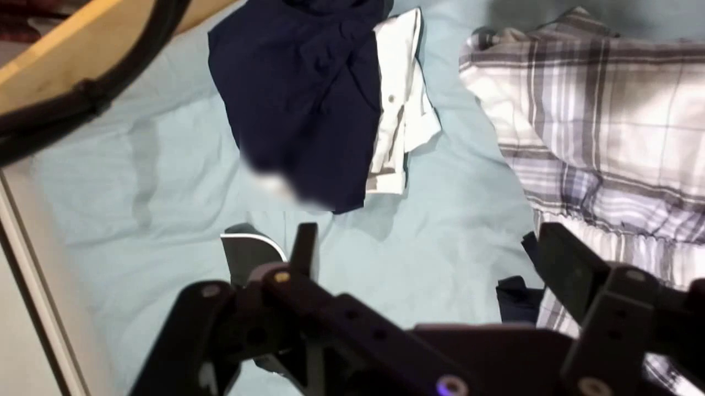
What's the range from the camera to the navy garment @ (x=309, y=94)? Measure in centimeters.
around 44.9 centimetres
Could you work out the distance between the navy garment @ (x=309, y=94) and the spot at pixel (x=337, y=111)? Measure in centimeters.
around 3.7 centimetres
Tell me how far into the scene the spot at pixel (x=472, y=106) sits, measured from the camera. Measure in centimeters.
around 45.1 centimetres
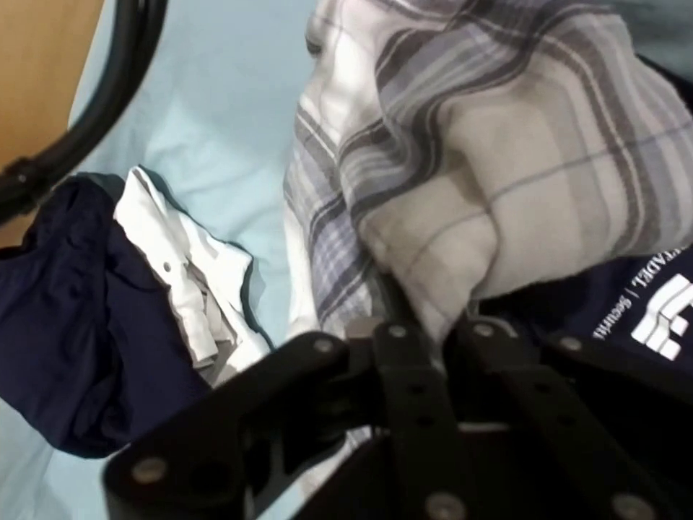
What's the range from the camera to the spot at pixel (x=460, y=339)? Measure in centimeters.
around 13.5 centimetres
Could you work out the distance between the spot at pixel (x=167, y=155) and the spot at pixel (x=55, y=387)? Measure in centimeters.
around 22.0 centimetres
Tell me how far into the scene the spot at pixel (x=497, y=260) sits, measured from the camera. Measure in centimeters.
around 14.0 centimetres
